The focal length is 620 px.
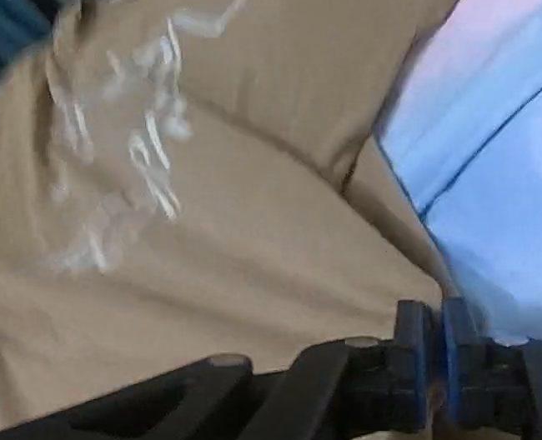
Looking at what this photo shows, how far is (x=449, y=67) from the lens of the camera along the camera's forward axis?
10.07 inches

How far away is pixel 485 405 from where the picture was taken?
88 millimetres

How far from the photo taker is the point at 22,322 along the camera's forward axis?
42.0 cm

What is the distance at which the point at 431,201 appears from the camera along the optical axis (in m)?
0.23

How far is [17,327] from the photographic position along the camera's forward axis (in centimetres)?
42.4

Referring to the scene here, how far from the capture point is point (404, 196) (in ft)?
0.77

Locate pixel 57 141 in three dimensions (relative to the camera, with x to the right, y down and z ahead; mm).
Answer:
(-168, -57, 461)

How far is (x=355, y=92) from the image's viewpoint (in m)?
0.28

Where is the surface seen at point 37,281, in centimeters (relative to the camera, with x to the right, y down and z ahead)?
(-17.1, 4.5, 42.3)

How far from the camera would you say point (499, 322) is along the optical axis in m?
0.19

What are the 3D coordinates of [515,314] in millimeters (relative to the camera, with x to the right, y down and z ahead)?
(77, 31, 186)

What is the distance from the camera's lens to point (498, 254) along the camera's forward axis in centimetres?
20.0
